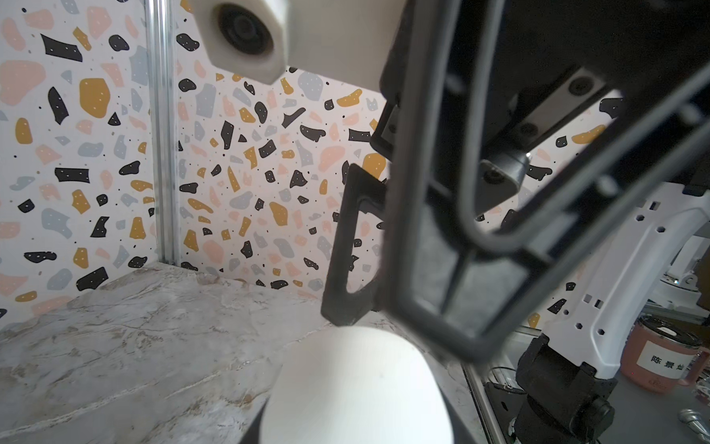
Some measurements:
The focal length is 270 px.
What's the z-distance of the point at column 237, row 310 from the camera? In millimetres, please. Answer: Roughly 519 mm.
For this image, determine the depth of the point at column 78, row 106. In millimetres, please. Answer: Depth: 460 mm.
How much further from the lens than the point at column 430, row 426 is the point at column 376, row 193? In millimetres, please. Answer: 89 mm more distance.
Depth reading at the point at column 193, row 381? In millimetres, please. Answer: That's 359 mm.
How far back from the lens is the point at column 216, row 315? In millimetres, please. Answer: Depth: 494 mm.
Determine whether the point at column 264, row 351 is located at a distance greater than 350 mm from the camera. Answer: Yes
